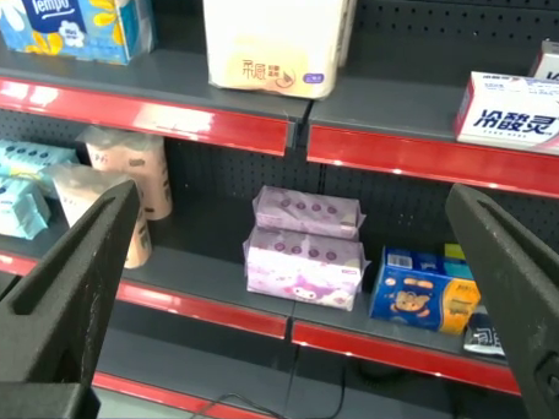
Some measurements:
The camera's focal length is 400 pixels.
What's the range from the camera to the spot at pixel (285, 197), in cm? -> 78.1
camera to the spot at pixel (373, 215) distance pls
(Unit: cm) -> 87.8
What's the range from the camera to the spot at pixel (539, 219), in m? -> 0.786
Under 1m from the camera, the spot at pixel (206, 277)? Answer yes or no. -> yes
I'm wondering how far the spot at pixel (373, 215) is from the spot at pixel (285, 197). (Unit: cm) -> 21.9
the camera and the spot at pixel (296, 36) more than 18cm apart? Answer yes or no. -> yes
